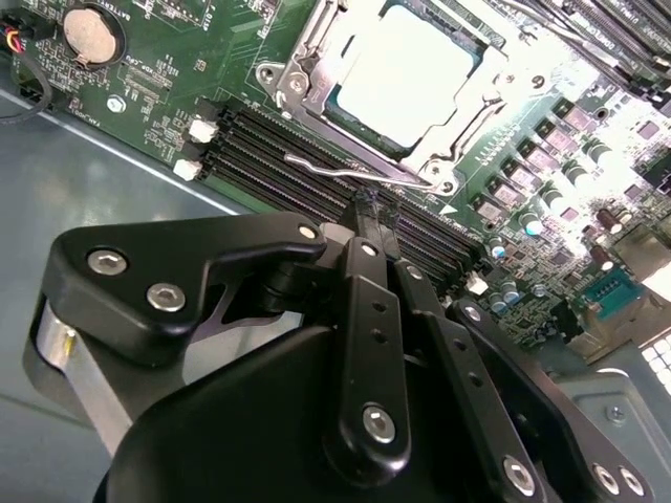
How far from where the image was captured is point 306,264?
0.108m

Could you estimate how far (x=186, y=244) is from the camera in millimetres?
86

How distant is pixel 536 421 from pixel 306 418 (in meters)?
0.057

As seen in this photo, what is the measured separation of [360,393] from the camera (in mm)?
66

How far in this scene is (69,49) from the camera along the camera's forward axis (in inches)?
6.48

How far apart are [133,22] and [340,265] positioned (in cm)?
13.4

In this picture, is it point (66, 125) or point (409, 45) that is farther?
point (66, 125)

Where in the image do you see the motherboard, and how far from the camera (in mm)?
(157,74), 174 mm

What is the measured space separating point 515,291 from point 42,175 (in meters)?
0.239

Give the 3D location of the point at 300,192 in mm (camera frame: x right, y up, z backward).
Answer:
(-16, 27, -199)

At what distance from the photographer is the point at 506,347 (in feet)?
0.356

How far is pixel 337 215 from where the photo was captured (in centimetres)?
20.6

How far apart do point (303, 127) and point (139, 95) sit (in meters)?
0.072

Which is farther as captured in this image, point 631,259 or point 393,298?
point 631,259

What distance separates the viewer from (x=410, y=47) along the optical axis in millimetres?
154

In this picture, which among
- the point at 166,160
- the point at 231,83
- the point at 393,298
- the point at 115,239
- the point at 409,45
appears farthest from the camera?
the point at 166,160

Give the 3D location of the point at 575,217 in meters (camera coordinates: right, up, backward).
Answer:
(0.116, 0.015, -0.198)

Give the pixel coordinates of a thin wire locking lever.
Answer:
[364, 175]

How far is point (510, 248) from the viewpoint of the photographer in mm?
210
